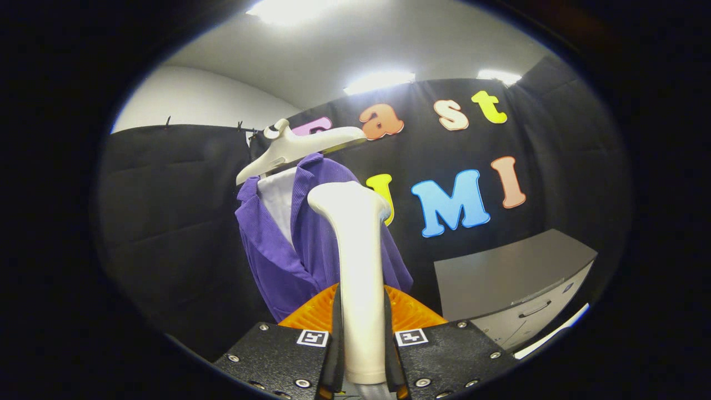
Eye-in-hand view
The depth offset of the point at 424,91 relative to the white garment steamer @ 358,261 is 67.7 cm.
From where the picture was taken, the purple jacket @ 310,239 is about 33.1 cm away.
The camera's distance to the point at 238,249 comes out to 81.2 cm.
